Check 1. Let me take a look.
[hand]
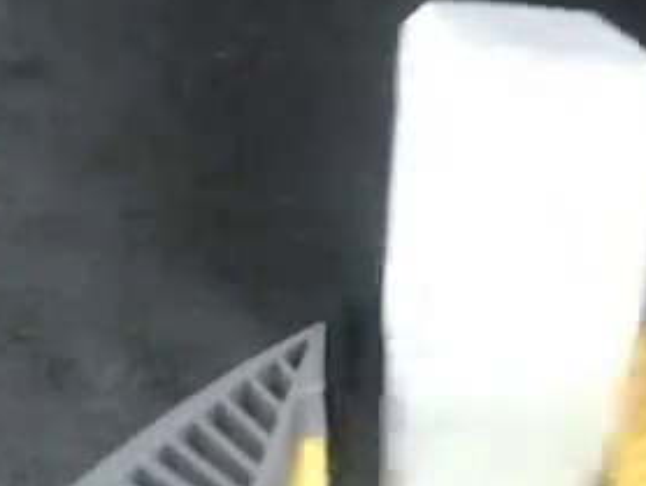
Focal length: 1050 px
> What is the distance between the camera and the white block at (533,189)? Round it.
10 centimetres
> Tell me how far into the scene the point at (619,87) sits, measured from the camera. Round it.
9 centimetres
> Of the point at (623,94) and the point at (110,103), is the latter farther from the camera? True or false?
True
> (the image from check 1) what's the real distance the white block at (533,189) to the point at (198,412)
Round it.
4 centimetres
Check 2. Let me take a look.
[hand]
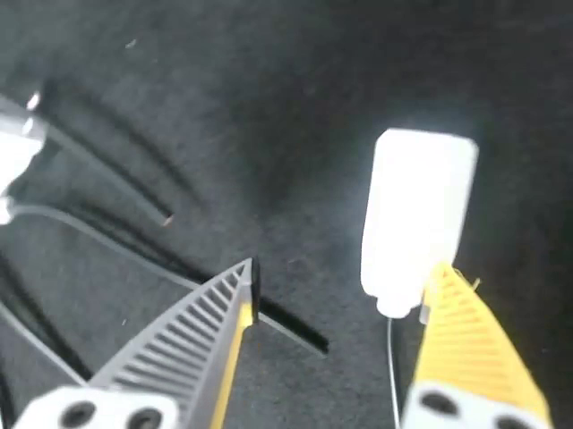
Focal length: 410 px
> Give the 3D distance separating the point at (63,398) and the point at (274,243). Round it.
9 centimetres
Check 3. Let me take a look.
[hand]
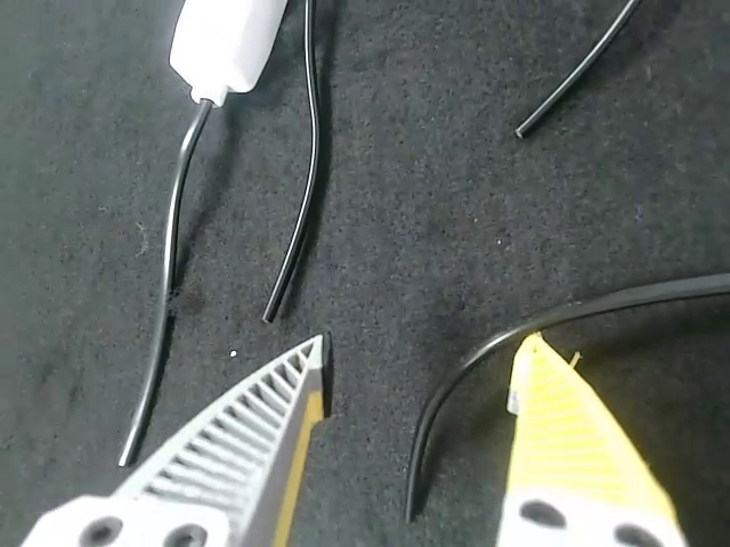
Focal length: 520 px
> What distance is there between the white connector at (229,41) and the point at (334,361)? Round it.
11 centimetres
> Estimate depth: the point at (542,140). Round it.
15 centimetres
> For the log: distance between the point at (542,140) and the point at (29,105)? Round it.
22 centimetres
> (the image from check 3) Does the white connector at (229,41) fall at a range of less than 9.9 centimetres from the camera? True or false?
False
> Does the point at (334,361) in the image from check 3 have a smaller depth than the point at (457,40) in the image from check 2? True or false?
False
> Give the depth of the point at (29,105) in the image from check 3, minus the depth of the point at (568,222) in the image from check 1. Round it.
14 centimetres
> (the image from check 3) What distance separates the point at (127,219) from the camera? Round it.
20 centimetres
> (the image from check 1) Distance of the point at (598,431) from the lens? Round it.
10 centimetres
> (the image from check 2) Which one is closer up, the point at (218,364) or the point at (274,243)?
The point at (218,364)
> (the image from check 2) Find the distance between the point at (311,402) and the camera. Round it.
17 centimetres
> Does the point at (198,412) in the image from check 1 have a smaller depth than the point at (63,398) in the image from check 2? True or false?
False
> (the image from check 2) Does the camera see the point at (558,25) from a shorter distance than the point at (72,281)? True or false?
True
